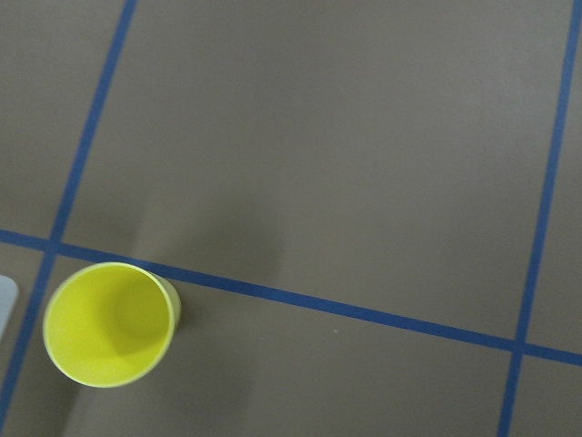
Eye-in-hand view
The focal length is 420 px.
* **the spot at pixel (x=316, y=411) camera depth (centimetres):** 33.6
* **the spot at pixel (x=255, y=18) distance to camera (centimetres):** 36.2
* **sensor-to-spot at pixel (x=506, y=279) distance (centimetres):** 35.9
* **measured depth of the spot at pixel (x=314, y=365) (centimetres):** 33.9
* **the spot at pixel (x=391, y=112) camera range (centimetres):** 36.5
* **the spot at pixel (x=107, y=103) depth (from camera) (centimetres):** 34.6
